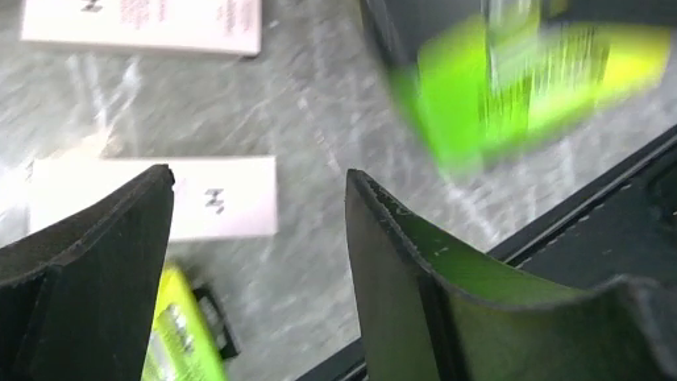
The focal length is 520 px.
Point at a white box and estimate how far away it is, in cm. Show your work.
Position in the image: (83, 5)
Edge pixels: (24, 1), (259, 18)
Apparent size = √((259 − 24)² + (18 − 1)²) = 236 px
Real size ≈ 16.4 cm
Depth = focal length × real size / apparent size = 520 × 16.4 / 236 = 36.1 cm
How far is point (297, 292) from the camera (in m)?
0.400
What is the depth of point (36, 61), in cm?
37.9
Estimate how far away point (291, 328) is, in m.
0.395
